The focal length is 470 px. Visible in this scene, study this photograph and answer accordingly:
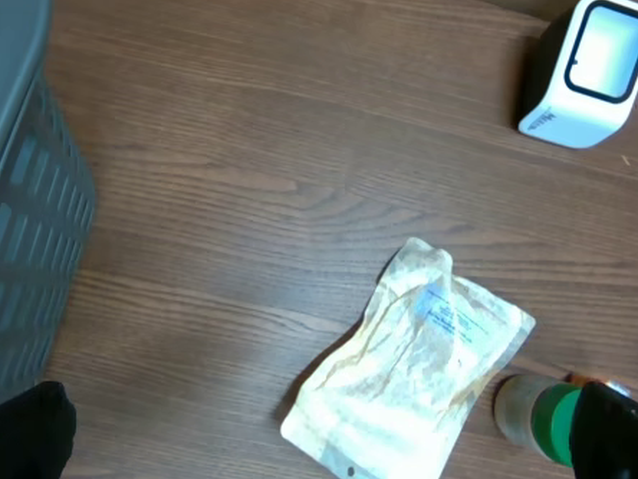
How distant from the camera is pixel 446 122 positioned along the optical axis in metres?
0.50

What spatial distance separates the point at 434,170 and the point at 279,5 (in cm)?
23.4

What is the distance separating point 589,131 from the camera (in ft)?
1.57

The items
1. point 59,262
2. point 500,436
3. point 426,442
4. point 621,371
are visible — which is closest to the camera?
point 59,262

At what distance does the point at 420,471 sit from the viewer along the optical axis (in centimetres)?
41.4

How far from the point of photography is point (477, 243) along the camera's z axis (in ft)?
1.58

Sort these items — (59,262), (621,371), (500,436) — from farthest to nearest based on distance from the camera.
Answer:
(621,371), (500,436), (59,262)

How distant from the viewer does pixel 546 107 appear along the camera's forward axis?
1.512ft

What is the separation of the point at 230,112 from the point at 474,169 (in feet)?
0.84

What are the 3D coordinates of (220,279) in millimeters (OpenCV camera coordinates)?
(-91, 37, 429)

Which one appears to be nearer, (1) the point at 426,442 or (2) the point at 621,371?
(1) the point at 426,442

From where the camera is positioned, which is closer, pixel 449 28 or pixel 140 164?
pixel 140 164

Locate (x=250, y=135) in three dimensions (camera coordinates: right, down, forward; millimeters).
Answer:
(-67, -101, 455)

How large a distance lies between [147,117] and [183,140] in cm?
4.0

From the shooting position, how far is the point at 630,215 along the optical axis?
0.52 meters

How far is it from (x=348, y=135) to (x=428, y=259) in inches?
5.77

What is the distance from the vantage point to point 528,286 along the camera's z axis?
0.48m

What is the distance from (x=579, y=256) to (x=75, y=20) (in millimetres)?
563

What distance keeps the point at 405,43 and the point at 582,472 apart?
48.9 cm

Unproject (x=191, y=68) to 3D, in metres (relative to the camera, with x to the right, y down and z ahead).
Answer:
(-0.125, -0.168, 0.454)

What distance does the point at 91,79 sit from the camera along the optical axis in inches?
17.09

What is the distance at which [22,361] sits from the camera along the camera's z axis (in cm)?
30.4

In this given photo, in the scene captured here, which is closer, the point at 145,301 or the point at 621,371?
the point at 145,301
